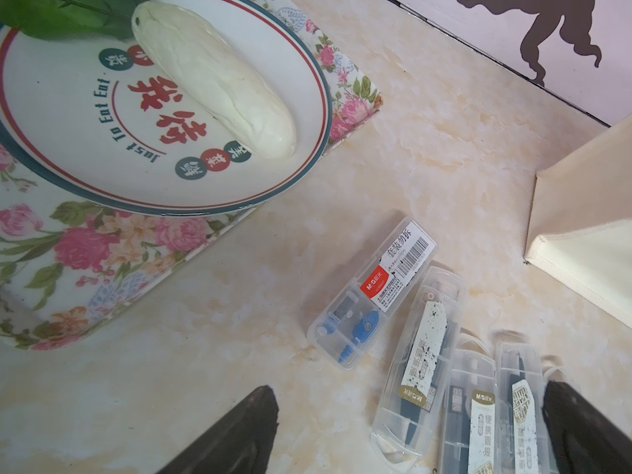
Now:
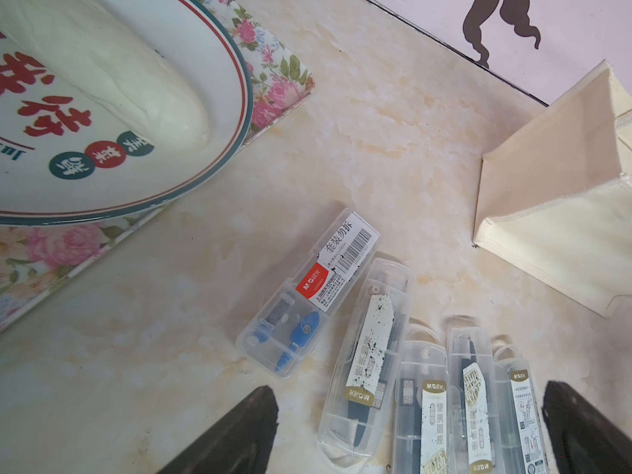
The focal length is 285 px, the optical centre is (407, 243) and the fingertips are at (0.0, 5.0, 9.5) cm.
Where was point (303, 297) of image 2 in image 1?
[365, 296]
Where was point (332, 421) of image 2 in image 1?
[386, 416]
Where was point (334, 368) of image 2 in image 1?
[389, 366]
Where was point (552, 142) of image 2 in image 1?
[616, 162]
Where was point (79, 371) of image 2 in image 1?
[185, 340]
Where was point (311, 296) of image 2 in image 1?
[373, 297]
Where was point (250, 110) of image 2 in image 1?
[329, 125]
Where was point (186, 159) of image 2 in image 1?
[276, 166]
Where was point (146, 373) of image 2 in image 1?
[235, 349]
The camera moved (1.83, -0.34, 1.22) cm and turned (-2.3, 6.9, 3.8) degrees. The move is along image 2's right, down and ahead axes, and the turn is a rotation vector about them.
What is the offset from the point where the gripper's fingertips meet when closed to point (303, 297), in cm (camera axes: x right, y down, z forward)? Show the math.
Same point in image 1: (365, 296)
Lens distortion: small
With the camera's turn undone = (365, 296) rotated by (2.3, -6.9, -3.8) degrees = (333, 289)
Shift in x = 333 − 303 = 30 px
Pixels from centre = 333 − 407 = -74 px
Depth = (focal length × move right − pixels from centre × move ahead) ÷ shift = (285 × 1.83 − (-74) × 1.22) ÷ 30 = (521.55 − (-90.28)) ÷ 30 = 611.83 ÷ 30 = 20.4 cm
Right of the camera ≈ -7.5 cm
Down from the camera ≈ 3.6 cm
From the fingertips = (right, down, depth) − fingertips = (-7.5, 3.6, 20.4) − (0.0, 5.0, 9.5) = (-7.5, -1.4, 10.9) cm
Would closing now pinch that exact spot? no
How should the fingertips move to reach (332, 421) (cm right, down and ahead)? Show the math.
Same point in image 1: (386, 416)
Lens distortion: small
With the camera's turn undone = (386, 416) rotated by (2.3, -6.9, -3.8) degrees = (363, 405)
Shift in x = 363 − 332 = 31 px
Pixels from centre = 363 − 407 = -44 px
Depth = (focal length × move right − pixels from centre × move ahead) ÷ shift = (285 × 1.83 − (-44) × 1.22) ÷ 31 = (521.55 − (-53.68)) ÷ 31 = 575.23 ÷ 31 = 18.6 cm
Right of the camera ≈ -4.9 cm
Down from the camera ≈ 10.9 cm
From the fingertips = (right, down, depth) − fingertips = (-4.9, 10.9, 18.6) − (0.0, 5.0, 9.5) = (-4.9, 5.9, 9.1) cm
Would closing now pinch that exact spot? no
